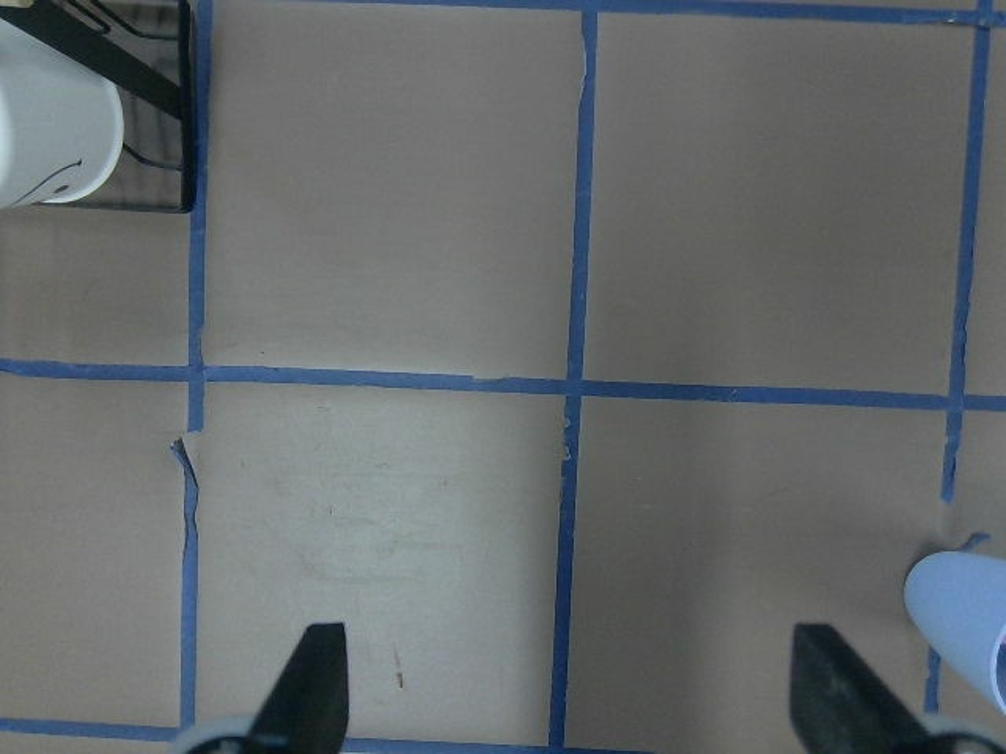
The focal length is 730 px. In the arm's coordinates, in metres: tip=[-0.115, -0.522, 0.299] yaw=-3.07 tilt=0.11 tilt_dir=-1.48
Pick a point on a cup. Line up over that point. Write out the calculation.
Cup: pixel (60, 110)
Where the gripper would land: (532, 470)
Error right in the image ≈ -0.218 m
Error up in the image ≈ 0.189 m
Image right, in the arm's axes = (cos(yaw), sin(yaw)) = (cos(-3.07), sin(-3.07)) = (-0.997, -0.072)
Image up, in the arm's axes = (-sin(yaw), cos(yaw)) = (0.072, -0.997)
Move = error right × image right + error up × image up = -0.218 × (-0.997, -0.072) + 0.189 × (0.072, -0.997) = (0.231, -0.173) m
Target = tip + move = (-0.115, -0.522) + (0.231, -0.173) = (0.116, -0.695) m
Distance to move = √(0.231² + (-0.173)²) = 0.289 m
Lined up to begin with (within 0.02 m)? 0.289 ≥ 0.02, so no
